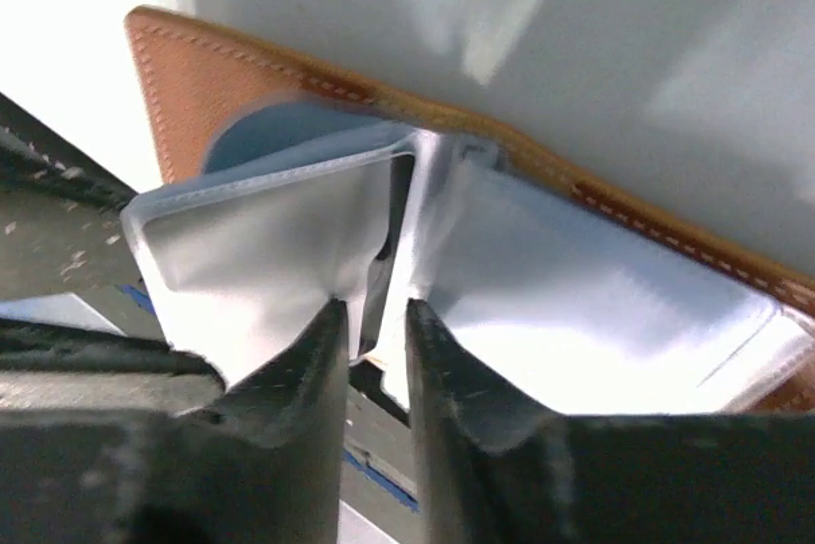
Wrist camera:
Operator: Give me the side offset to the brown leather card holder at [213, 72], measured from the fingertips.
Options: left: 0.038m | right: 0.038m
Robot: left: 0.038m
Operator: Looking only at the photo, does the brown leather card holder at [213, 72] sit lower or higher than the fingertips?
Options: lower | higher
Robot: higher
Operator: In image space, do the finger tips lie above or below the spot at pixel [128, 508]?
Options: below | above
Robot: above
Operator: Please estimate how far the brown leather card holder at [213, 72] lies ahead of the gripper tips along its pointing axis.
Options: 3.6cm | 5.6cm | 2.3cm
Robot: 3.6cm
